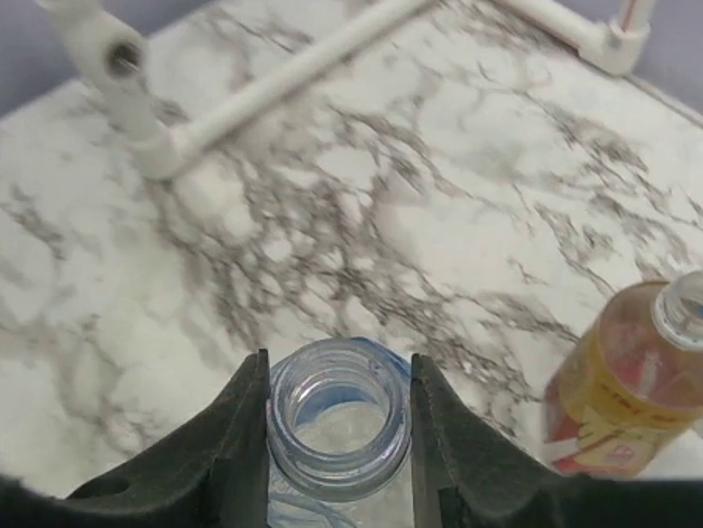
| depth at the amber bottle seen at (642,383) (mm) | 259 |
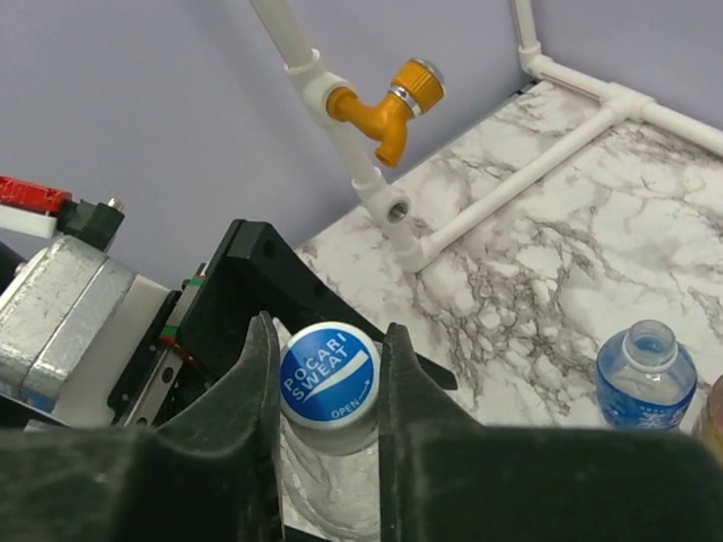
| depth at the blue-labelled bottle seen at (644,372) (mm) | 326 |
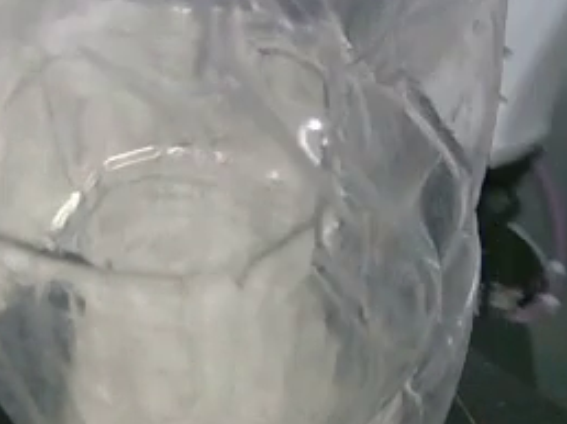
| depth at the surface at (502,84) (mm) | 463 |
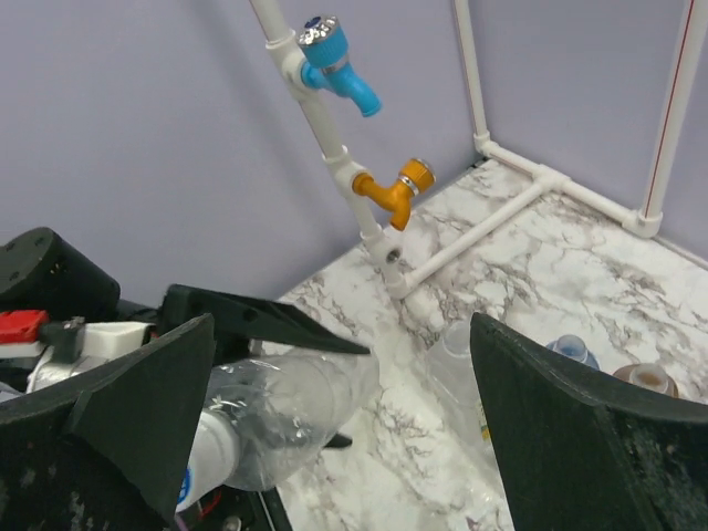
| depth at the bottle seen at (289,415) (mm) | 194 |
